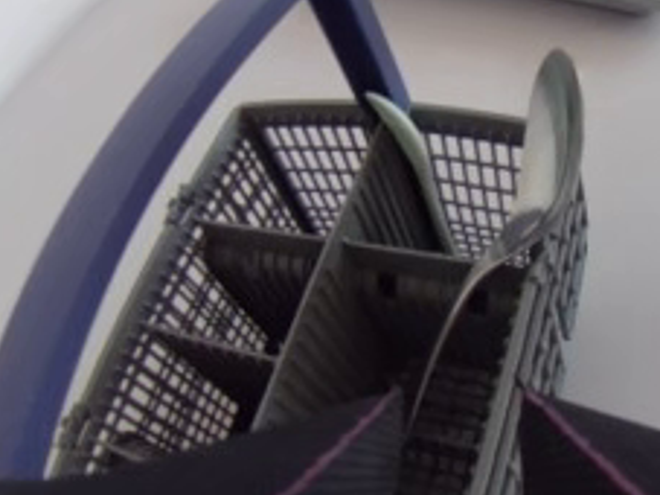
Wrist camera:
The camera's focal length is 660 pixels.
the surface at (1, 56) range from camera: 62 centimetres
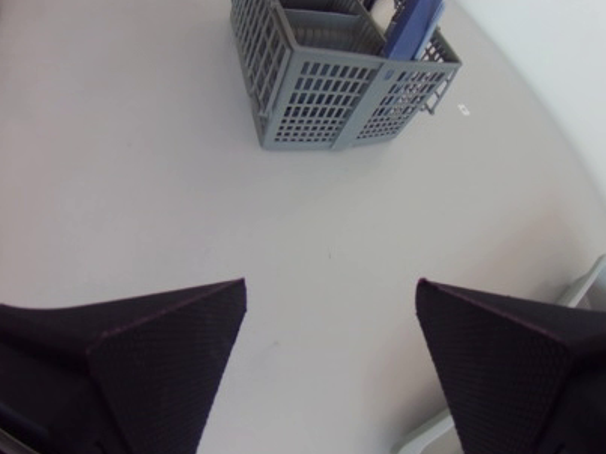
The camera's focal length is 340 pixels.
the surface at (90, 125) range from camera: 25 centimetres
